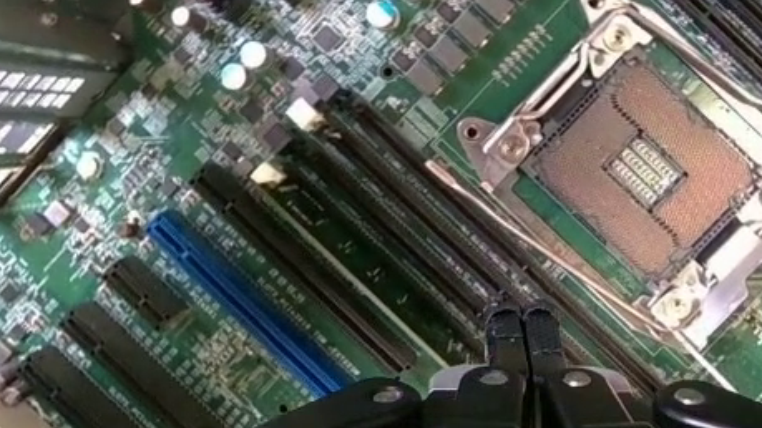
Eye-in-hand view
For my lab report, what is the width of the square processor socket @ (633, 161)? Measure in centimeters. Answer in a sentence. The real-world width of the square processor socket @ (633, 161) is close to 5.7 centimeters.
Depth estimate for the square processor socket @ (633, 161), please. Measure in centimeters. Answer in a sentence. The range from the camera to the square processor socket @ (633, 161) is 20.2 centimeters.
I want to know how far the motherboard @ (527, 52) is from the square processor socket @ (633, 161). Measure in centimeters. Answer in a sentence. Measured point to point, the motherboard @ (527, 52) and the square processor socket @ (633, 161) are 4.7 centimeters apart.
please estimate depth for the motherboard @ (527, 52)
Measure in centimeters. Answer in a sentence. From the viewpoint of this photo, the motherboard @ (527, 52) is 20.4 centimeters away.
